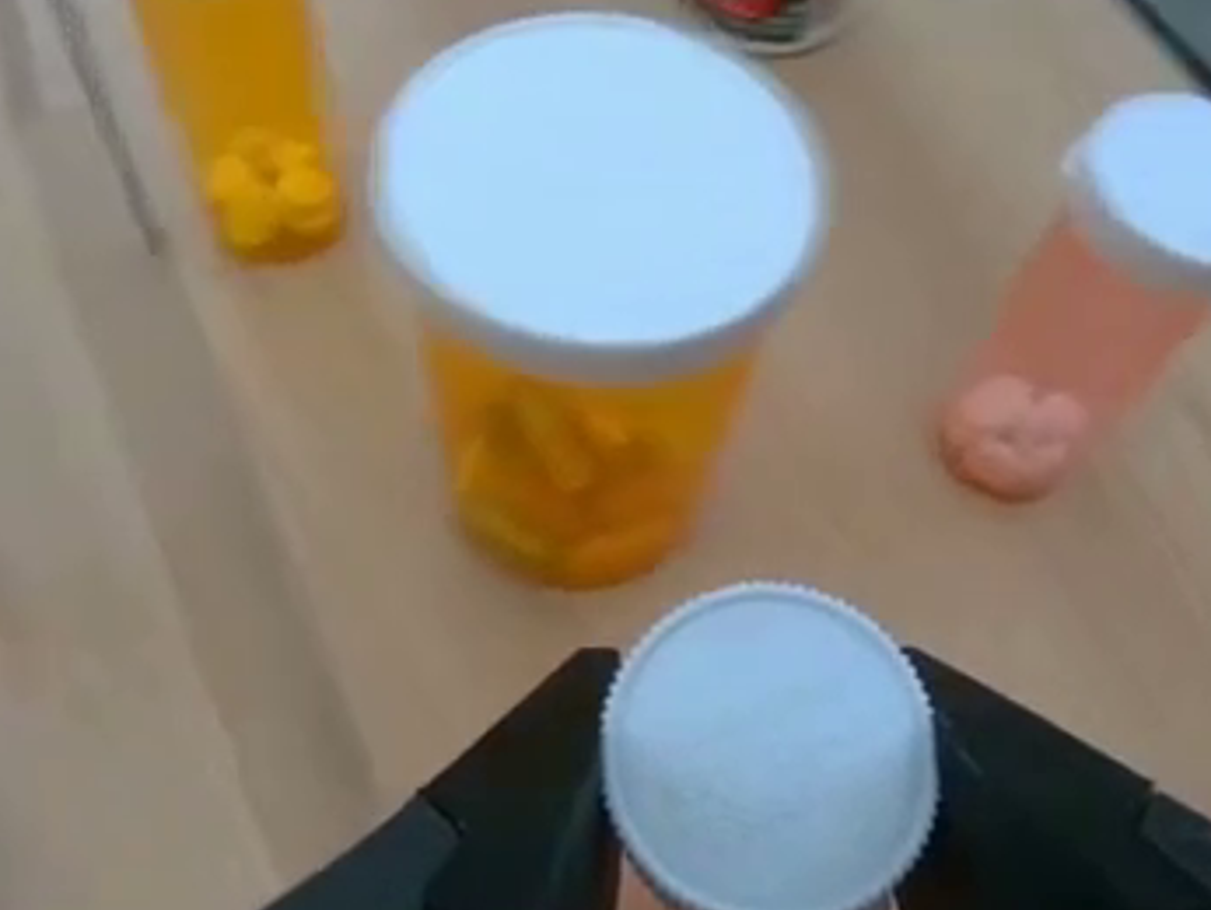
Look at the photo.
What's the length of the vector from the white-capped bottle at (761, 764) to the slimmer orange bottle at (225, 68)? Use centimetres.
12.0 centimetres
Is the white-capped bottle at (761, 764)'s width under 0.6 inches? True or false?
false
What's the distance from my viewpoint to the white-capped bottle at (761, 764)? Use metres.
0.088 metres
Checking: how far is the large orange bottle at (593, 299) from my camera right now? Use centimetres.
10.8 centimetres
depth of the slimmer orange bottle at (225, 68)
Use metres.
0.152 metres
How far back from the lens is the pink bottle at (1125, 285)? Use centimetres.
13.4 centimetres
